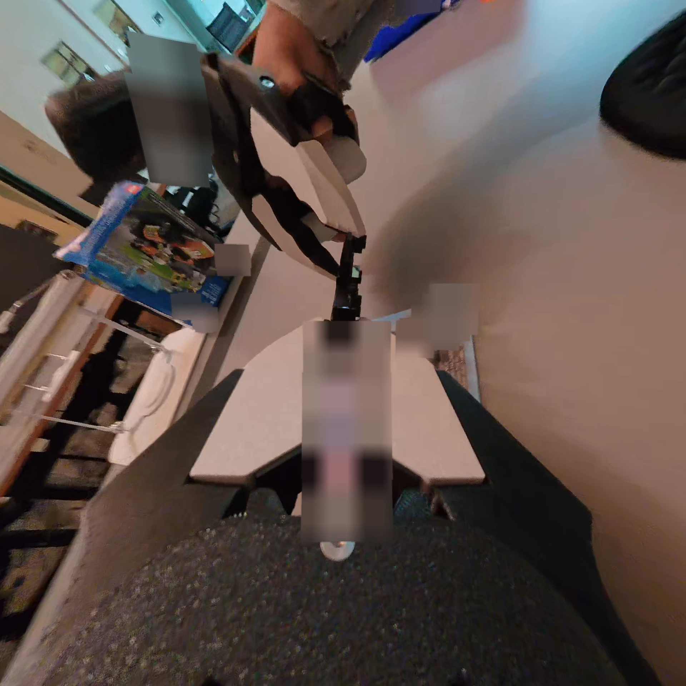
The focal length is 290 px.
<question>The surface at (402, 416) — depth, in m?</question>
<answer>~0.078 meters</answer>
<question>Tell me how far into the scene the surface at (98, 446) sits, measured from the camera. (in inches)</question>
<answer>~96.7 inches</answer>
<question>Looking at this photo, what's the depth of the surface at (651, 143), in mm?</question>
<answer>~175 millimeters</answer>
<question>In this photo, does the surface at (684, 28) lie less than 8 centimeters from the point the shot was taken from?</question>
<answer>no</answer>
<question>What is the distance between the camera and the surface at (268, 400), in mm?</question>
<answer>~82 millimeters</answer>
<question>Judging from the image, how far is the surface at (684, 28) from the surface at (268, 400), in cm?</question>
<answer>~33.1 centimeters</answer>
